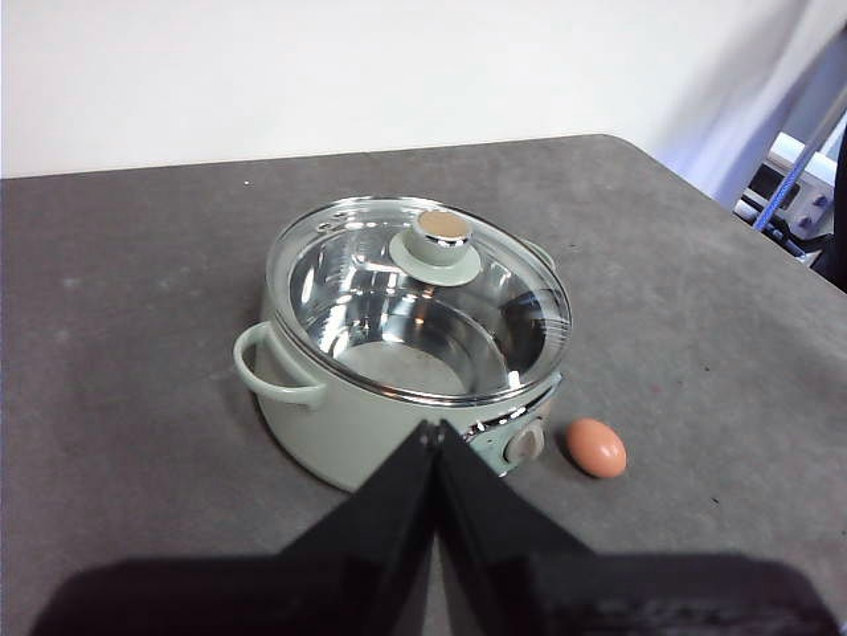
Input: The brown egg: lateral and vertical shift needed to align the TCP, in cm? Format: JSON Count right and up as positive.
Output: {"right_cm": 14.1, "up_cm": -21.4}
Input: how far left-right is the lid relative to the hand
Use cm. Format: JSON Count right as positive.
Output: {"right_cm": -1.1}
Input: How far should I advance the hand so its fingertips are level with the lid, in cm? Format: JSON
Output: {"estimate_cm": 41.7}
